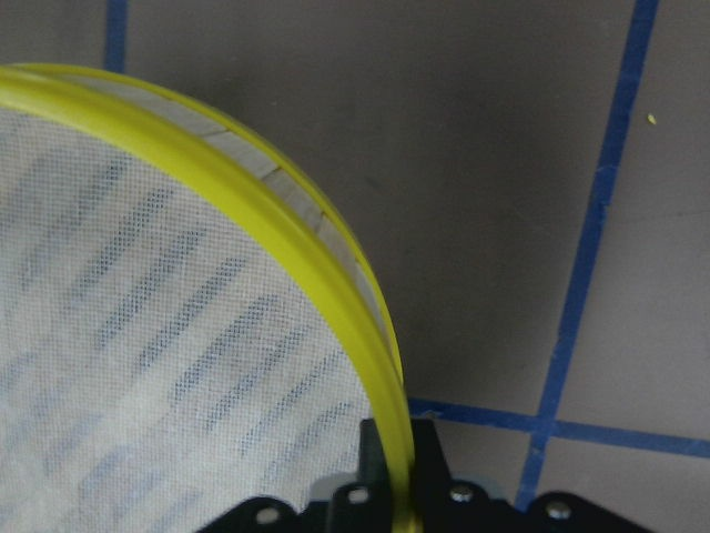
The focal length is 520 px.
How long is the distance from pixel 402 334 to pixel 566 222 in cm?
9.7

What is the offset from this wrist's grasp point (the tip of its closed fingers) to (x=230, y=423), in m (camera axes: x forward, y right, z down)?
(0.008, -0.053, -0.006)

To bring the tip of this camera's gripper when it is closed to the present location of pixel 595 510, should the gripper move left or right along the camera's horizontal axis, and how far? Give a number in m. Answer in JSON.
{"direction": "right", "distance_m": 0.037}

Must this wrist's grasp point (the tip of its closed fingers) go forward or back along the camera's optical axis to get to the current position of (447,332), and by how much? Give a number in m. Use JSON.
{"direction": "forward", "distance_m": 0.104}

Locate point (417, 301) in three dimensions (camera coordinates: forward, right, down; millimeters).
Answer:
(261, 31, 18)

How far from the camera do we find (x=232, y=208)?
109mm

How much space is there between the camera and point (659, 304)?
25.4 centimetres

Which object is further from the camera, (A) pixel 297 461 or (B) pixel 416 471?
(A) pixel 297 461

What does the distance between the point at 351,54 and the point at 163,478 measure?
19.0cm

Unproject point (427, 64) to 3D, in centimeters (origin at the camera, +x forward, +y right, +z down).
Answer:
(23.5, 3.2, -9.2)

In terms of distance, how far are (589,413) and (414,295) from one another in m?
0.112

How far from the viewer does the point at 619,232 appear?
0.247 meters

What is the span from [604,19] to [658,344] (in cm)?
15.8

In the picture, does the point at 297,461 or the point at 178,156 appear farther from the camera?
the point at 297,461

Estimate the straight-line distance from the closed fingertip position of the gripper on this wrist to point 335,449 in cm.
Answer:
1.9

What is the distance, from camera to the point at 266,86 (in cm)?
24.2

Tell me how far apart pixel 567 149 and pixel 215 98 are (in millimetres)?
167

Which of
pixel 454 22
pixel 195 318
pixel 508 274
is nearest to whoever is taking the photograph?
pixel 195 318

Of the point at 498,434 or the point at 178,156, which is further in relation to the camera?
the point at 498,434

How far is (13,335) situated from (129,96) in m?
0.093

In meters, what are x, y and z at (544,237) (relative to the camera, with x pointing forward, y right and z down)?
(0.250, 0.090, -0.014)

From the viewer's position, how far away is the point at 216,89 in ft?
0.799

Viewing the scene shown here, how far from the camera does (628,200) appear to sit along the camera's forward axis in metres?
0.243

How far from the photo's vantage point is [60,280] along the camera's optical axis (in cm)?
15.4

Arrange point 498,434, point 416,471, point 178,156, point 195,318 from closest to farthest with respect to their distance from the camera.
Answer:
point 178,156, point 416,471, point 195,318, point 498,434

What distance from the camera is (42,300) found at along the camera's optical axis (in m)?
0.156

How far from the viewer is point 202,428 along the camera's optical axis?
6.65 inches
